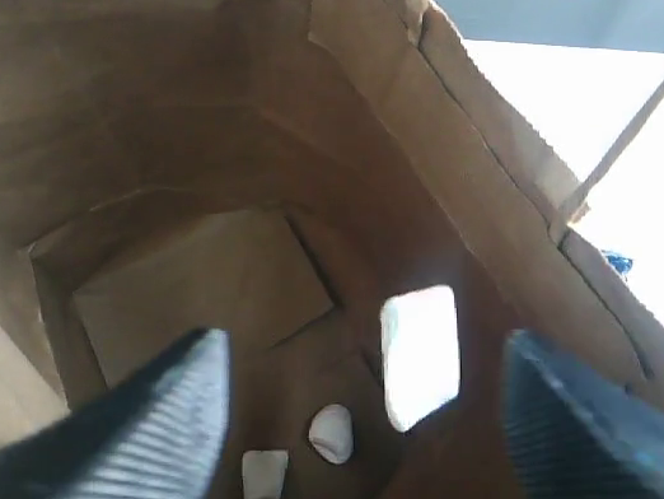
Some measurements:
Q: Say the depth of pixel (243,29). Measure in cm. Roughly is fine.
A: 24
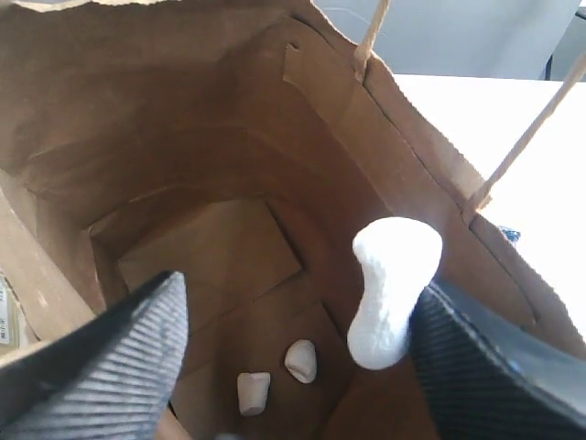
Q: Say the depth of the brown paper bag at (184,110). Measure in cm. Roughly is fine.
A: 27
